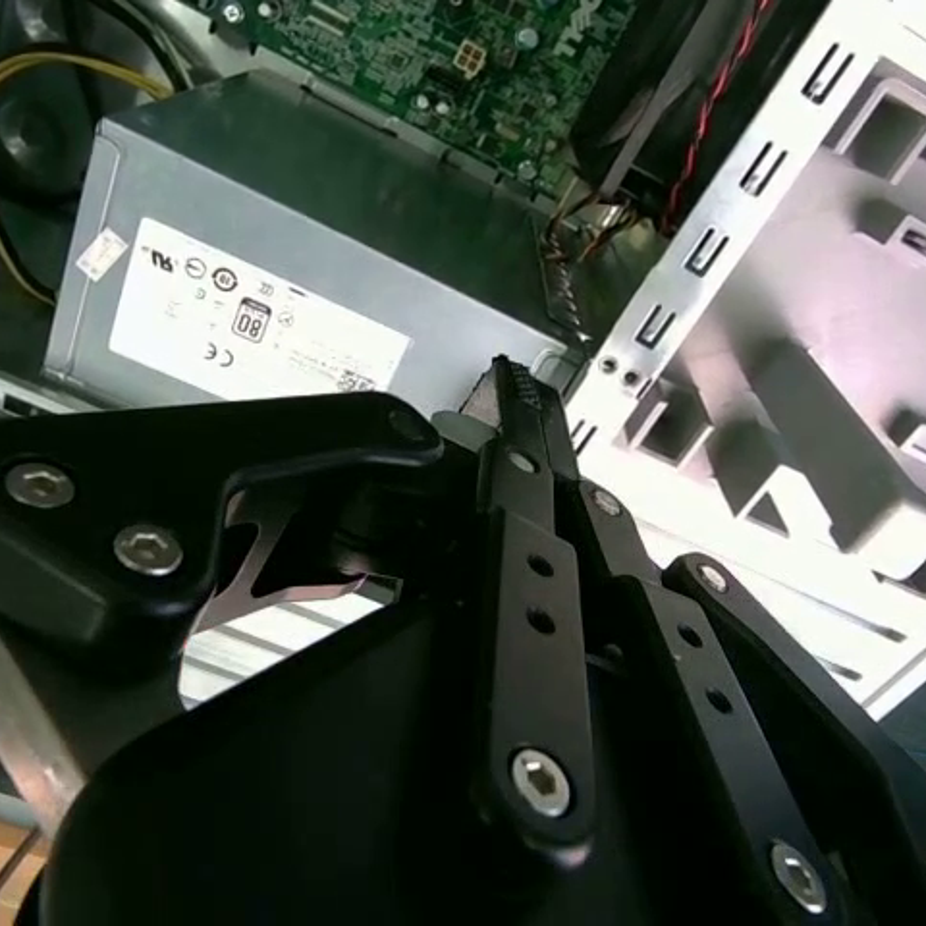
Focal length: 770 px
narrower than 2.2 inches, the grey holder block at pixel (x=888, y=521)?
yes

